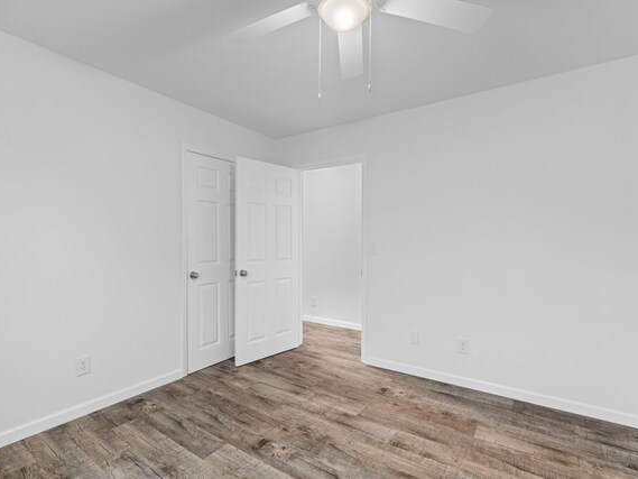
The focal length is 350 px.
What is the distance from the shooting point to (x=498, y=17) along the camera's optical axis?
6.22 ft

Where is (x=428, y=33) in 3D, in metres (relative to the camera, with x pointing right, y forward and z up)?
(0.63, 2.03, 1.19)

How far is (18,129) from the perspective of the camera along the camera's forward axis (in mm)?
2077

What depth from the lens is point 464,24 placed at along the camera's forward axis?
4.65 ft

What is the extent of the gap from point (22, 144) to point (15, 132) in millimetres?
71

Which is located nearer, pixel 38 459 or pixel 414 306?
pixel 38 459

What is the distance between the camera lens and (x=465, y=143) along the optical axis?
295 cm

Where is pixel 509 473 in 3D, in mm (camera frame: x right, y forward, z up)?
(1002, 1863, -1235)

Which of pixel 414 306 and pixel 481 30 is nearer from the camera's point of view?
pixel 481 30

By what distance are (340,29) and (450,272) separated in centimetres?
221

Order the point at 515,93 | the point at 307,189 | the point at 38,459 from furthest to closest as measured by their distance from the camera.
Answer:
the point at 307,189, the point at 515,93, the point at 38,459

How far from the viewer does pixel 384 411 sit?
8.27 feet

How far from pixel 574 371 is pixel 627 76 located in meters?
2.03

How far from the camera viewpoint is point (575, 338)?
2519mm

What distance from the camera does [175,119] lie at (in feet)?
9.87

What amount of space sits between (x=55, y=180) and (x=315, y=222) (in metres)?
3.42

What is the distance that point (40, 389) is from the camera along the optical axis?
2169mm

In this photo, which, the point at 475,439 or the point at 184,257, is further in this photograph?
the point at 184,257

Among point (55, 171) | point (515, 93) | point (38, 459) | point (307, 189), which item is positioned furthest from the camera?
point (307, 189)

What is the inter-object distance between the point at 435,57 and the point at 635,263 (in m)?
1.89

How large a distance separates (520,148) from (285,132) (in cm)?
233

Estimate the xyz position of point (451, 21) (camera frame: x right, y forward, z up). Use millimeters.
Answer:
(530, 1413, 873)

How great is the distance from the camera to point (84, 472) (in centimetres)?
180
